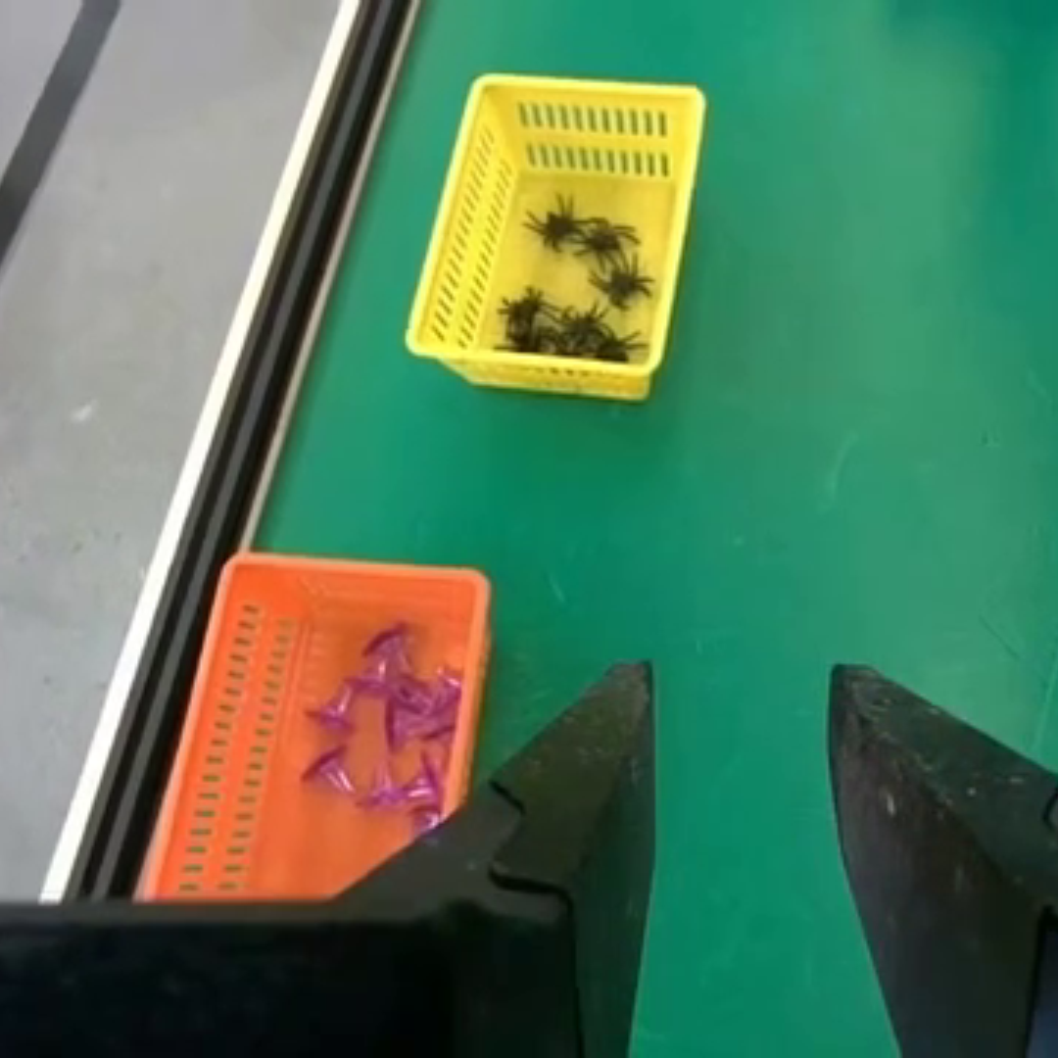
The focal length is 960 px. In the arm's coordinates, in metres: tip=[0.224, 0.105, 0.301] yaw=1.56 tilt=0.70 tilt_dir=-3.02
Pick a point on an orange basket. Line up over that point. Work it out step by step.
Orange basket: pixel (236, 733)
Spot straight below the gripper: (767, 835)
Offset right in the image ≈ -0.217 m
Offset up in the image ≈ 0.041 m
Image right, in the arm's axes = (cos(yaw), sin(yaw)) = (cos(1.56), sin(1.56)) = (0.011, 1.000)
Image up, in the arm's axes = (-sin(yaw), cos(yaw)) = (-1.000, 0.011)
Move = offset right · image right + offset up · image up = -0.217 · (0.011, 1.000) + 0.041 · (-1.000, 0.011) = (-0.043, -0.217) m
Goal = tip + move = (0.224, 0.105) + (-0.043, -0.217) = (0.181, -0.112) m
Distance to move = √((-0.043)² + (-0.217)²) = 0.221 m
Lined up before the move (within 0.02 m)? 0.221 ≥ 0.02, so no
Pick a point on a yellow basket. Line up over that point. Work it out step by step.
Yellow basket: pixel (480, 180)
Spot straight below the gripper: (767, 835)
Offset right in the image ≈ -0.125 m
Offset up in the image ≈ 0.304 m
Image right, in the arm's axes = (cos(yaw), sin(yaw)) = (cos(1.56), sin(1.56)) = (0.011, 1.000)
Image up, in the arm's axes = (-sin(yaw), cos(yaw)) = (-1.000, 0.011)
Move = offset right · image right + offset up · image up = -0.125 · (0.011, 1.000) + 0.304 · (-1.000, 0.011) = (-0.305, -0.122) m
Goal = tip + move = (0.224, 0.105) + (-0.305, -0.122) = (-0.081, -0.017) m
Distance to move = √((-0.305)² + (-0.122)²) = 0.328 m
Lined up before the move (within 0.02 m)? 0.328 ≥ 0.02, so no
